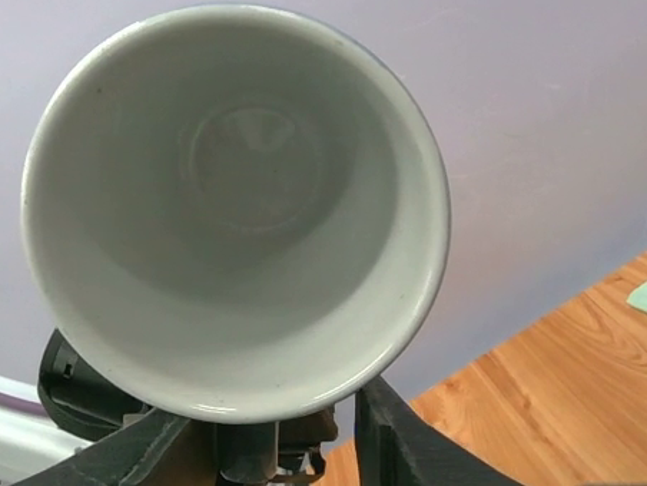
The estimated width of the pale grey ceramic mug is 6.7 cm.
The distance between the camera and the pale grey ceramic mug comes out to 13.9 cm.
